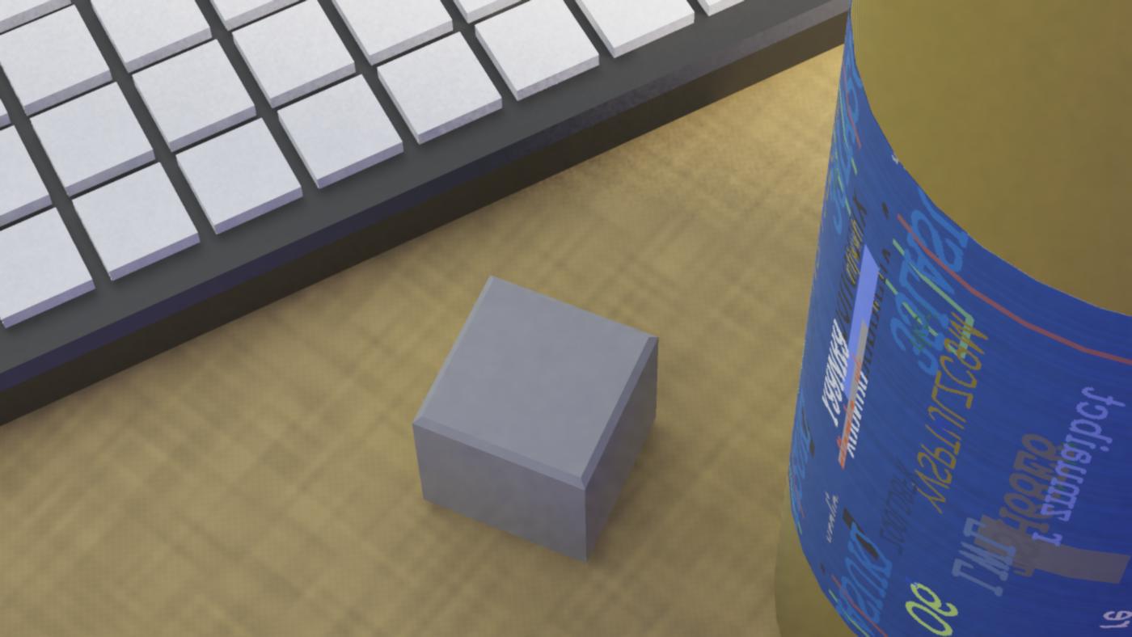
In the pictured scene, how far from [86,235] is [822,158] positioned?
129 millimetres

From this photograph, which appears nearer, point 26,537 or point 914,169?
point 914,169

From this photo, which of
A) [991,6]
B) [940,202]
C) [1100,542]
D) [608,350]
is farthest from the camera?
[608,350]

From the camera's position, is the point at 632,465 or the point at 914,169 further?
the point at 632,465

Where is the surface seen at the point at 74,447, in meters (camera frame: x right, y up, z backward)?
(-0.082, -0.021, -0.412)

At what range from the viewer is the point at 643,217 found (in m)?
0.433

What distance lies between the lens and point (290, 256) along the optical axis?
0.416 metres

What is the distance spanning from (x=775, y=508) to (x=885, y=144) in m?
0.152

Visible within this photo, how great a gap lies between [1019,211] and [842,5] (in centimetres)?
20.1

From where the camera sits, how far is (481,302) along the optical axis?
0.391m

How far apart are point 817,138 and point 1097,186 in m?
0.209

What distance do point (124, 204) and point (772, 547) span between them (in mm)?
122

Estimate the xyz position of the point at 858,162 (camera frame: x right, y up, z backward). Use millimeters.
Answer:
(32, 17, -272)

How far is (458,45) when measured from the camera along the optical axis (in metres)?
0.432

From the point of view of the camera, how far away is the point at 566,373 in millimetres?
385

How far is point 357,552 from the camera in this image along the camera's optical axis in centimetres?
40.2

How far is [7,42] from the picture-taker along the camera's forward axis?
0.434 m

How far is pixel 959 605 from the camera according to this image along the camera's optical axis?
0.319 metres

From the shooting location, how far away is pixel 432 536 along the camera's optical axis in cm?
40.3

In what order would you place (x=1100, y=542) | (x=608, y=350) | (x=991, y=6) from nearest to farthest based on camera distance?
1. (x=991, y=6)
2. (x=1100, y=542)
3. (x=608, y=350)

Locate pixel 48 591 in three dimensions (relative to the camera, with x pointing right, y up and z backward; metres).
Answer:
(-0.083, -0.044, -0.399)

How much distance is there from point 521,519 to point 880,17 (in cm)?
16.3

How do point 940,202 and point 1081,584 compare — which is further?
point 1081,584
